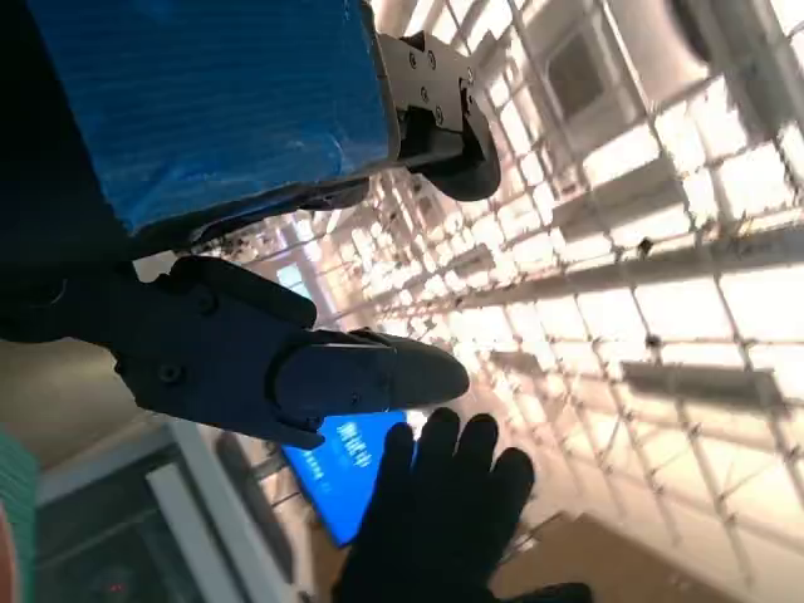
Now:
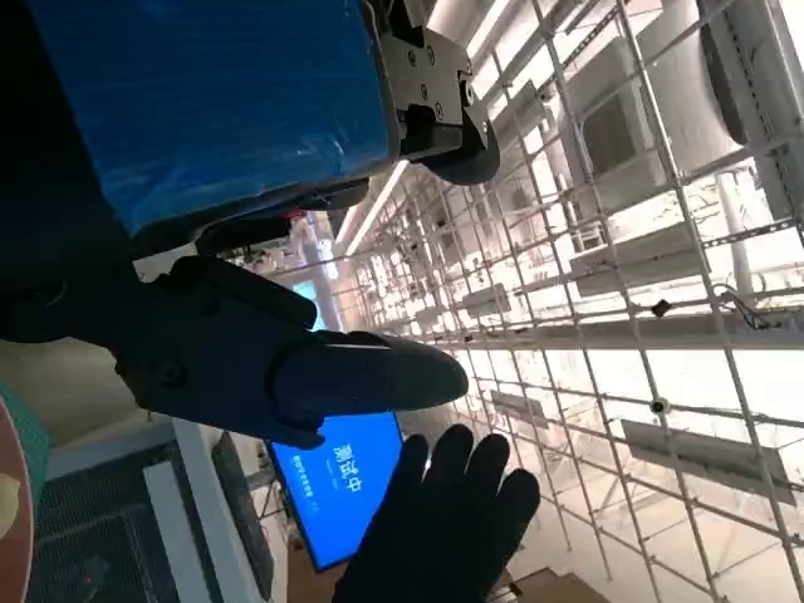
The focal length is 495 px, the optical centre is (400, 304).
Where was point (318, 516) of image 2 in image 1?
[330, 496]
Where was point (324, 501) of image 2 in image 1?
[335, 481]
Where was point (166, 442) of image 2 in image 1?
[169, 444]
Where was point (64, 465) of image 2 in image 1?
[67, 482]
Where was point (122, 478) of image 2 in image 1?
[129, 485]
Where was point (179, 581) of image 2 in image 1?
[201, 578]
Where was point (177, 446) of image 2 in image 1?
[179, 447]
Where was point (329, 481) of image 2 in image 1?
[337, 461]
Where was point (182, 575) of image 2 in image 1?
[204, 573]
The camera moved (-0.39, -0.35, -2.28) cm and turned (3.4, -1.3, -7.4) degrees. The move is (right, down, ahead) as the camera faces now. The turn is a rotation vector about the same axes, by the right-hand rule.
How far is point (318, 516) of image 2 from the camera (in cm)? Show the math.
Same point in image 1: (330, 496)
Lens distortion: small
With the camera's turn undone = (330, 496) rotated by (-3.4, 1.3, 7.4) degrees = (313, 520)
Disparity in x = 313 − 318 = -5 px, too small to triangulate
Estimated depth ≈ 107.8 cm
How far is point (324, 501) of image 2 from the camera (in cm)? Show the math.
Same point in image 1: (335, 481)
Lens distortion: small
With the camera's turn undone = (335, 481) rotated by (-3.4, 1.3, 7.4) degrees = (320, 505)
Disparity in x = 320 − 324 = -4 px, too small to triangulate
Estimated depth ≈ 108.2 cm
